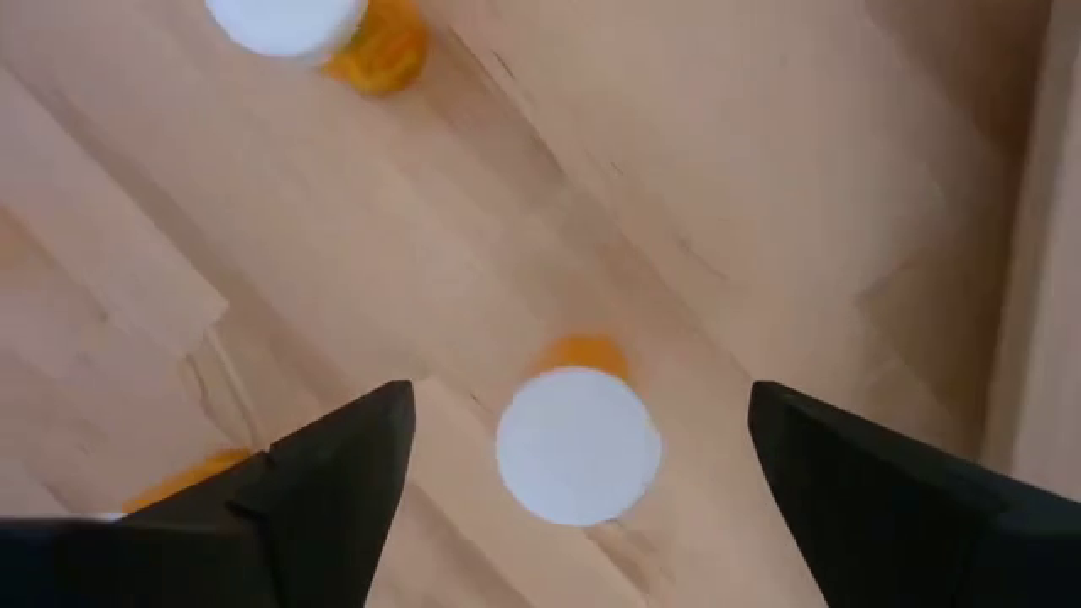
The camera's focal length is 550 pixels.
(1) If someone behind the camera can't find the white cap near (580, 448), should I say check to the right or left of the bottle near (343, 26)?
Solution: Right
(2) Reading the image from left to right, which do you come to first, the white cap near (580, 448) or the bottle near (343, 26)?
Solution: The bottle
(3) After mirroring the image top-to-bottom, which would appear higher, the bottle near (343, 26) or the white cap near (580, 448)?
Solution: The white cap
